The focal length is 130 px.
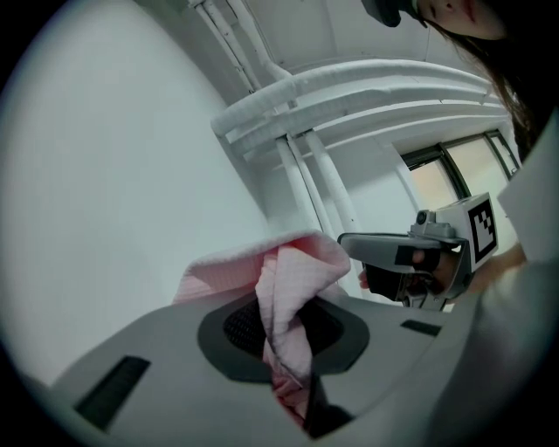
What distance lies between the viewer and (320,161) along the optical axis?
2.308ft

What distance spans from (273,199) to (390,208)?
32.90 inches

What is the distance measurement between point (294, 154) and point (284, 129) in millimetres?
168

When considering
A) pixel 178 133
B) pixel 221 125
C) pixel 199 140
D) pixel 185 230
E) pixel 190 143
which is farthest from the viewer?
pixel 221 125

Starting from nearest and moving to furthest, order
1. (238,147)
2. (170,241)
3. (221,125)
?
(170,241) → (221,125) → (238,147)

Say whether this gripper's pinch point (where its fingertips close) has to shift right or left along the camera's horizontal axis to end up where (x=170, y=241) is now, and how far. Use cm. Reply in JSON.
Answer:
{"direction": "left", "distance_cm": 26.4}

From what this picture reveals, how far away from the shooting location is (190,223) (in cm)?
33.3

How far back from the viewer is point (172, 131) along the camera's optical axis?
322 mm

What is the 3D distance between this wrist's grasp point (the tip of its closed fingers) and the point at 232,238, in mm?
438

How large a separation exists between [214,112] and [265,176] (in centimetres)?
60.7

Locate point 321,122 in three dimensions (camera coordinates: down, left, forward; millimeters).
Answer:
(-628, -266, 700)

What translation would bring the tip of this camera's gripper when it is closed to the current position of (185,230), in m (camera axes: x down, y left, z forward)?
(-0.028, 0.259, 0.197)

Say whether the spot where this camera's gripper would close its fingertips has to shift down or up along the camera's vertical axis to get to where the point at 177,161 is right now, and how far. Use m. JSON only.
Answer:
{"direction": "up", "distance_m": 0.244}

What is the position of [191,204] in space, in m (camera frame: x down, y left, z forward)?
(-0.050, 0.266, 0.353)

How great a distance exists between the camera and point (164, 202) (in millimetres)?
266

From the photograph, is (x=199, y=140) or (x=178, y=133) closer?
(x=178, y=133)

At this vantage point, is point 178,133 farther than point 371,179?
No

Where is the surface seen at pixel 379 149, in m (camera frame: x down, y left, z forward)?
(-0.561, -0.777, 0.808)

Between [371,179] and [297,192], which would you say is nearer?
[297,192]

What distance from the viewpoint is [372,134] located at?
0.844 meters

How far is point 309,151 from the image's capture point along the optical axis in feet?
3.260

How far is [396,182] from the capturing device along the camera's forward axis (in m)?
0.737

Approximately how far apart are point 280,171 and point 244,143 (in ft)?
1.180

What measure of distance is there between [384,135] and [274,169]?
0.983 meters

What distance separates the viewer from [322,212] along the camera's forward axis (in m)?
0.644

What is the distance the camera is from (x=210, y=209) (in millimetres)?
433

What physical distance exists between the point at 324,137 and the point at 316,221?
2.494 feet
